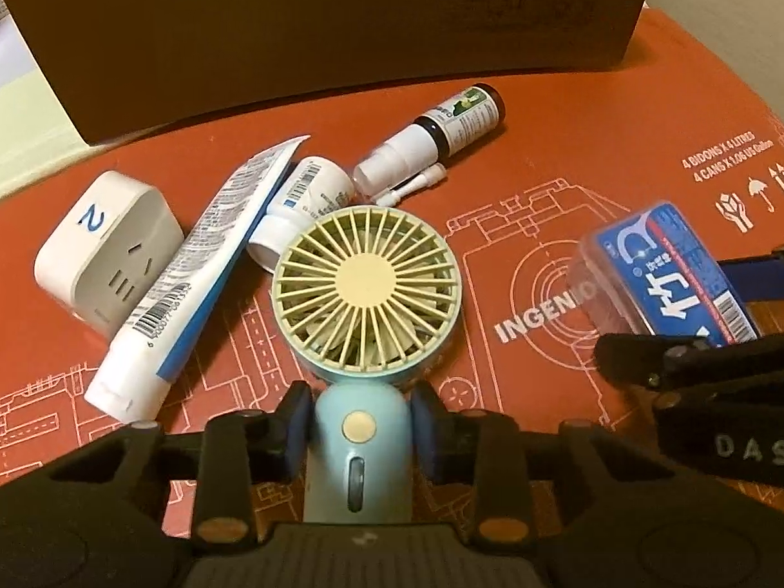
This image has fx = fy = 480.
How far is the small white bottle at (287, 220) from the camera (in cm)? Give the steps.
True size: about 5.1 cm
Edges: (251, 257), (340, 167)
Apparent size = sqrt((340 - 251)^2 + (257 - 167)^2) = 127 px
Distance from the camera = focal length * true size / apparent size = 480 * 5.1 / 127 = 19.3 cm
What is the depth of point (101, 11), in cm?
17.0
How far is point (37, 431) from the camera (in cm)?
16.3
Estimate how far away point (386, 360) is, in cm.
14.1
